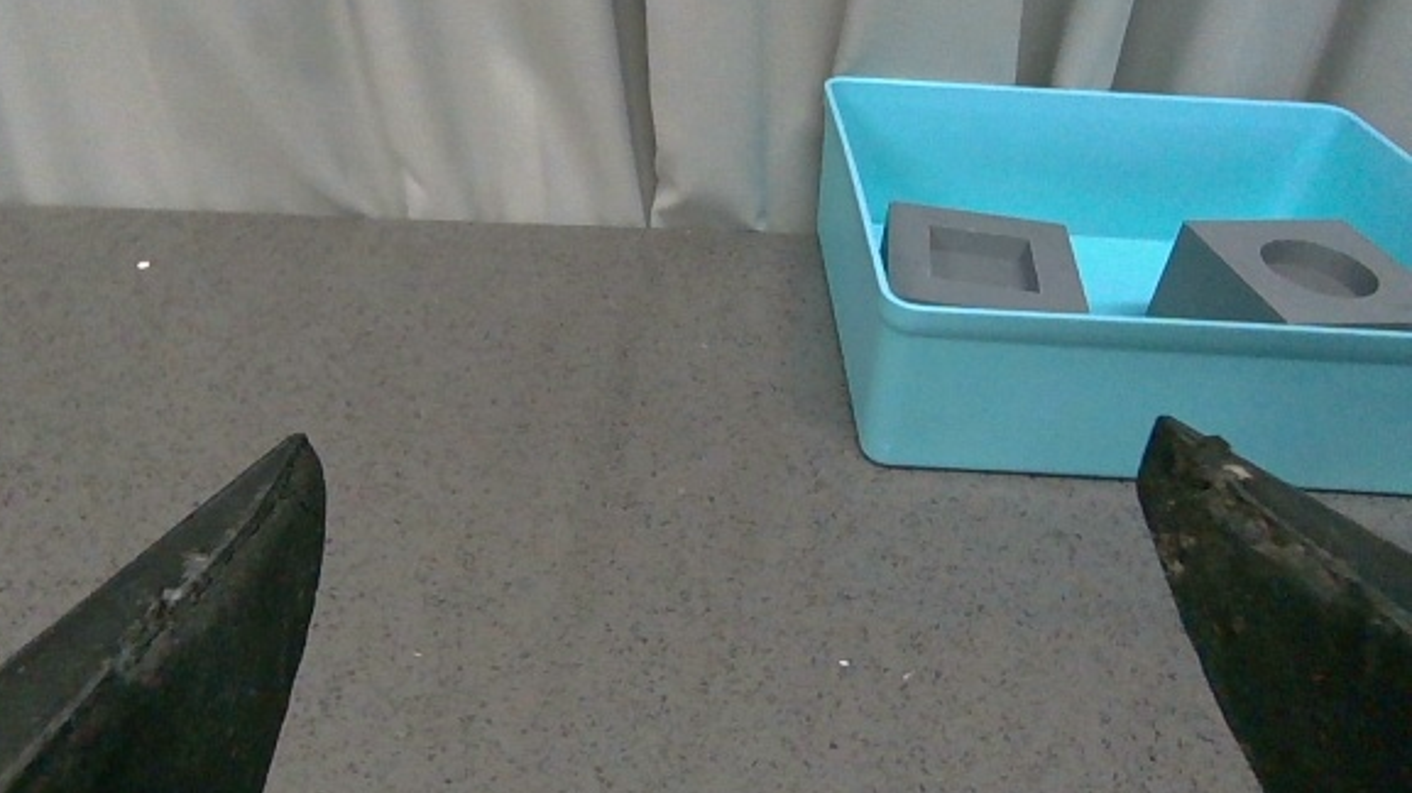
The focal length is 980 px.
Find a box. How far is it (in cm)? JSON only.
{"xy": [958, 387], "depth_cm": 43.0}
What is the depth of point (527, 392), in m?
0.507
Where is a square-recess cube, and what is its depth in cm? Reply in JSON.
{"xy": [948, 253], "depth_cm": 48.8}
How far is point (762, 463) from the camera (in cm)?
46.9
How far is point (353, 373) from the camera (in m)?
0.517
